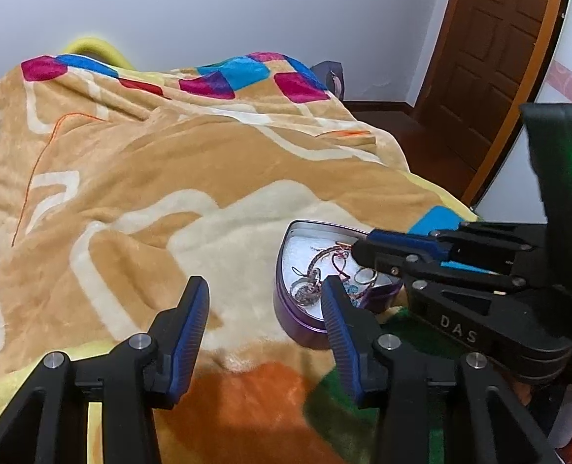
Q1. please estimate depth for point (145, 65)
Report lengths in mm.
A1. 1092 millimeters

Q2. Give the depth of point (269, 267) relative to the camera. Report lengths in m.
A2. 0.249 meters

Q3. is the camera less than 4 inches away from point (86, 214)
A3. No

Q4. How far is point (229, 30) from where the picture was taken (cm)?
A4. 114.9 centimeters

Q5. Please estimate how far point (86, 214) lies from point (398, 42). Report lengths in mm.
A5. 2046 millimeters

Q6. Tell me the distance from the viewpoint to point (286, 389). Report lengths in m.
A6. 0.174 meters

